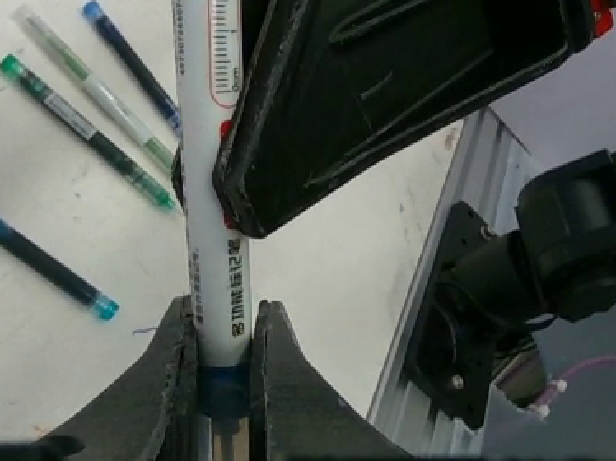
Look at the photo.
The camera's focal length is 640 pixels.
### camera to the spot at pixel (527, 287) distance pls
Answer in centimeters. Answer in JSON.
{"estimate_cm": 43.1}

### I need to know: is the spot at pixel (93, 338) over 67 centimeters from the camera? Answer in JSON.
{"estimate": false}

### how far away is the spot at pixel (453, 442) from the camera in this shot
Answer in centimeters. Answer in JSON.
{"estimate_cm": 42.3}

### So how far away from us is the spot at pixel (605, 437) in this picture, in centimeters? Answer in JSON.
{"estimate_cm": 55.9}

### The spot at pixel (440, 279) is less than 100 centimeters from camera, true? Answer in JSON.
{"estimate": true}

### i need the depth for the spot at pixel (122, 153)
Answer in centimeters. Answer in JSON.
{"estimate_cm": 34.1}

